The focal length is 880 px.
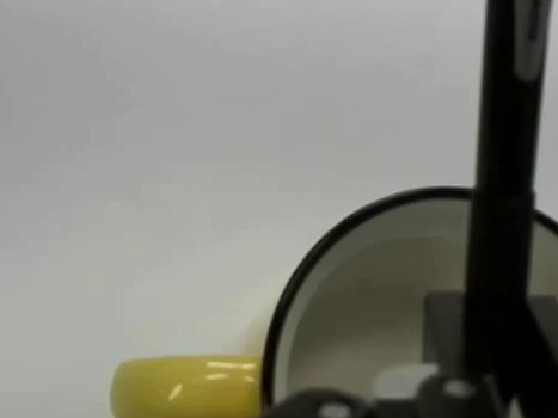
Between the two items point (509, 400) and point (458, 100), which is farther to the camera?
point (458, 100)

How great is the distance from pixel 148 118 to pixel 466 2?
121 millimetres

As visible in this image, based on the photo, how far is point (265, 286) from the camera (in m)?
0.276

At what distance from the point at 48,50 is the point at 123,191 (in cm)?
5.0

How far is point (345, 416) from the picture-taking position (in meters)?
0.118

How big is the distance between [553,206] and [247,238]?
10.9 centimetres

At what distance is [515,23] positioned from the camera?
0.438 feet

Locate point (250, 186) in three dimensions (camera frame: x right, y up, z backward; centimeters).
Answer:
(-0.9, 0.7, -28.2)

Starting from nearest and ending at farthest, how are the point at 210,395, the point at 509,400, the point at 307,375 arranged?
the point at 509,400, the point at 210,395, the point at 307,375

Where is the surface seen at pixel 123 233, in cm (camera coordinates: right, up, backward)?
(-4.7, -0.8, -27.1)

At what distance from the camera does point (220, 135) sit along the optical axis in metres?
0.284

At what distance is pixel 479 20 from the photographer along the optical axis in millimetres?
313

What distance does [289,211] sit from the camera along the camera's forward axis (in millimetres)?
283

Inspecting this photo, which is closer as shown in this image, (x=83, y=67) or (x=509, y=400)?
(x=509, y=400)

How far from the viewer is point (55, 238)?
0.877 feet

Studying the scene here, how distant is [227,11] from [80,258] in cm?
9.5

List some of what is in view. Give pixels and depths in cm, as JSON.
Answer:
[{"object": "dark pen", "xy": [516, 93], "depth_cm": 13.8}]

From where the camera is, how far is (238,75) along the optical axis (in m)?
0.290
